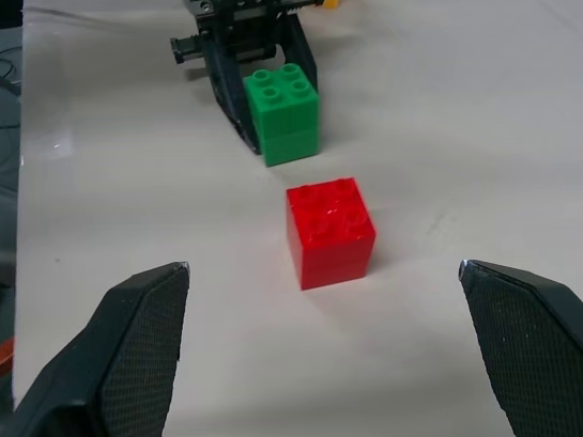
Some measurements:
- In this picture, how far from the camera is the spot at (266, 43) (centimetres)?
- about 23.7 centimetres
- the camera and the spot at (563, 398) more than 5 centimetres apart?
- yes
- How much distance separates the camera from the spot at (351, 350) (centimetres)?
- about 15.7 centimetres
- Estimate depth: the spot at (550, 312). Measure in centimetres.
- about 6.9 centimetres
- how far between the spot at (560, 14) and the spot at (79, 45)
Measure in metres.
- about 0.316 metres
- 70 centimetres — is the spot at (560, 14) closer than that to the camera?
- yes
